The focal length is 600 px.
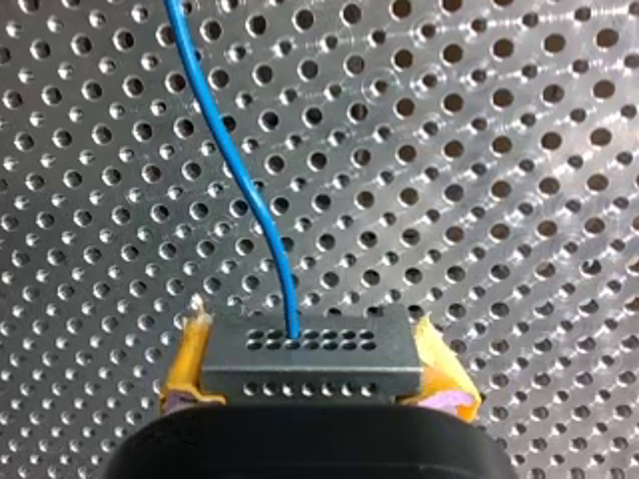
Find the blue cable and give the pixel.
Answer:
[240, 180]

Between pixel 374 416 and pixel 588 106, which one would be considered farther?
pixel 588 106

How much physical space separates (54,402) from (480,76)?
0.285 m

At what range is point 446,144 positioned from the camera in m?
0.271

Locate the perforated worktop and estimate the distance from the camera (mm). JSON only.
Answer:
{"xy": [524, 150], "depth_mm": 265}

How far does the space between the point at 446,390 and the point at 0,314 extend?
0.285 metres

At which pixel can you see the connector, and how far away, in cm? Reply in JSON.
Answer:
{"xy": [310, 350], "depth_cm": 12.2}

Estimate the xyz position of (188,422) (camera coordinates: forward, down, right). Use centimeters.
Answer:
(8.6, 2.7, -1.9)

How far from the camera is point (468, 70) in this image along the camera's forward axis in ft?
0.839

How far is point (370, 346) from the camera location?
124 mm

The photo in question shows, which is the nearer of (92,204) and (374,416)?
(374,416)

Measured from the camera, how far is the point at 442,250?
0.935 ft

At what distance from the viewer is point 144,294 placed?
0.310m

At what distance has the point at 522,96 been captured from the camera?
0.845 ft

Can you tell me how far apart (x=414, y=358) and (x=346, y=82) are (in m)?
0.170

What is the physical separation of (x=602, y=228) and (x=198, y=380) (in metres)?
0.218

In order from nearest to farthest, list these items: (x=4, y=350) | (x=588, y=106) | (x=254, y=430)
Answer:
(x=254, y=430) → (x=588, y=106) → (x=4, y=350)

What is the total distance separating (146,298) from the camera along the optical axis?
12.20 inches

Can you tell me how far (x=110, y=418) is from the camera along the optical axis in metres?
0.340

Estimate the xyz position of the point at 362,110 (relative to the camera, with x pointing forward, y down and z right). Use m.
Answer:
(0.269, -0.057, 0.019)
